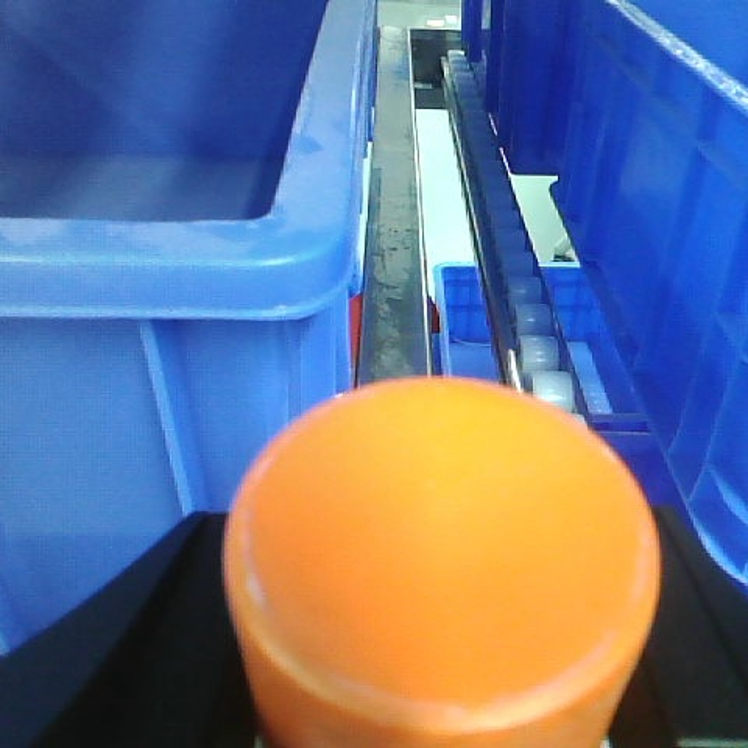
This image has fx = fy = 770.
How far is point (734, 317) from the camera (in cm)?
28.3
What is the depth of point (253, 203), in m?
0.553
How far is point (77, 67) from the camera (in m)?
0.571
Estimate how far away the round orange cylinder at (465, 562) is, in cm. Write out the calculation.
Physical span ≈ 4.2 cm
Edges: (225, 562), (659, 562)
Apparent span = 659 − 225 = 434 px
Depth = focal length × physical span ÷ apparent span = 770 × 4.2 ÷ 434 = 7.5 cm
